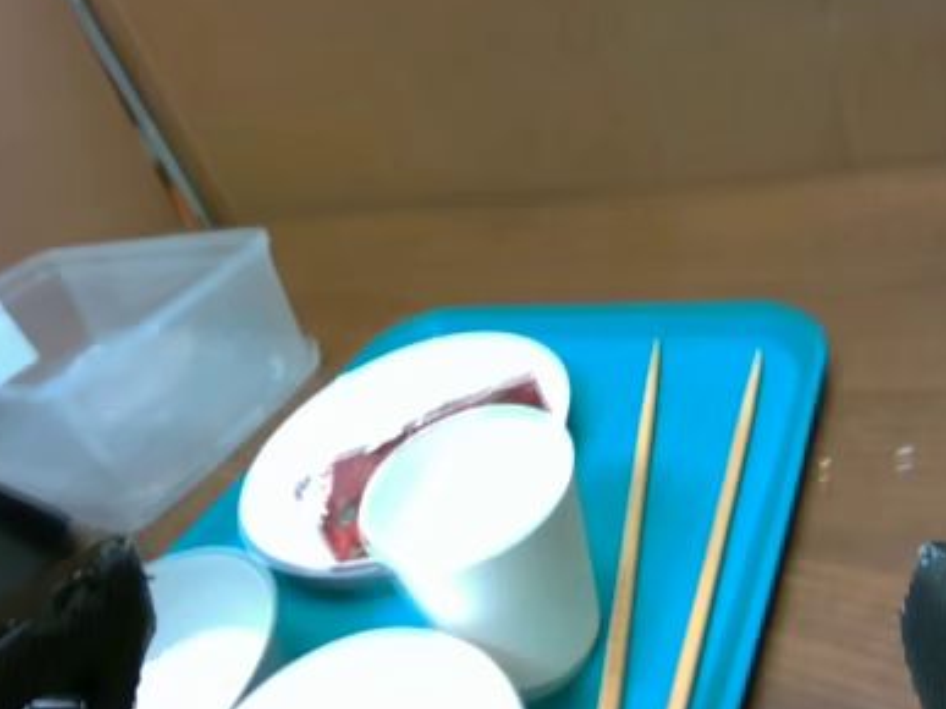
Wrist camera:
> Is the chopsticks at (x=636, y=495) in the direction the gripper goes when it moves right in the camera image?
Yes
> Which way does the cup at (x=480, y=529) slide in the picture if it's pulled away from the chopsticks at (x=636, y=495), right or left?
Left
